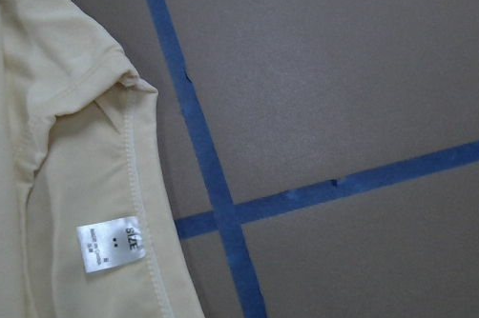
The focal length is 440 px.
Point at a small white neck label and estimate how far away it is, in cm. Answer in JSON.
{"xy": [111, 243], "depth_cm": 19.2}
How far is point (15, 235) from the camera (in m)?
0.19
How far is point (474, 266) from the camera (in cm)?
18.1
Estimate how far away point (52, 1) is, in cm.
25.3
